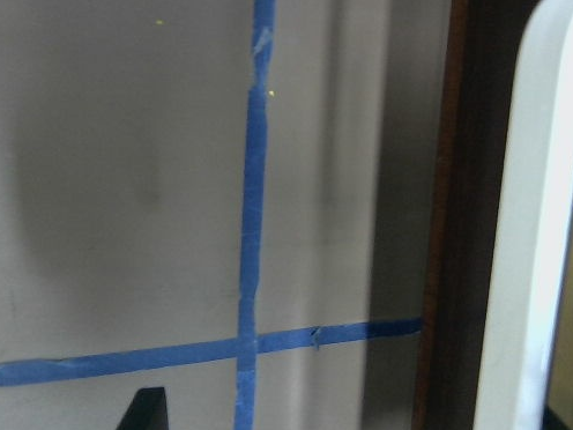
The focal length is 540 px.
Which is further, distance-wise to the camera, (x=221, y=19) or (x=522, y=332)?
(x=221, y=19)

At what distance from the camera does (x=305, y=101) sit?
0.25 metres

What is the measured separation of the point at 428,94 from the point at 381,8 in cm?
5.0

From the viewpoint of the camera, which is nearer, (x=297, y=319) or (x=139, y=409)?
(x=139, y=409)

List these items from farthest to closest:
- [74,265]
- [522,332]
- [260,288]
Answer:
1. [260,288]
2. [74,265]
3. [522,332]

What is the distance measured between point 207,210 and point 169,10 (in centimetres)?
8.7

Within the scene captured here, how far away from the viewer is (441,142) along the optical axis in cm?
28.0

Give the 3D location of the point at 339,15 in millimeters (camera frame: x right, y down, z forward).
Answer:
(25, -93, 249)

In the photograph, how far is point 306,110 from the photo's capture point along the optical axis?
0.827 feet

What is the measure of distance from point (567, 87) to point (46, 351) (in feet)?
0.71

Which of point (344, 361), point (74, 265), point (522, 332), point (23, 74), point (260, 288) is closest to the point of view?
point (522, 332)

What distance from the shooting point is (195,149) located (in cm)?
23.6

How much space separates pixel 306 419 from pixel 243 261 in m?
0.10

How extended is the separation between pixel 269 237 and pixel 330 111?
6.7 centimetres

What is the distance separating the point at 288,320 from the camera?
0.27 metres

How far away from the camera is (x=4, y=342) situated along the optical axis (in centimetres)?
22.1

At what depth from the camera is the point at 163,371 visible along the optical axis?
250mm

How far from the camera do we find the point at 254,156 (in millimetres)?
247

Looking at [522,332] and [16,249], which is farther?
[16,249]

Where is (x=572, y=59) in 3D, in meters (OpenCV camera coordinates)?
(0.069, -0.038, 0.129)

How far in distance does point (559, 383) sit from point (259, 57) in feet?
0.56

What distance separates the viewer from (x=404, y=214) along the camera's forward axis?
0.28m

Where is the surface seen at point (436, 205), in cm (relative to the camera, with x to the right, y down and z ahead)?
(8.0, -0.5, 28.6)
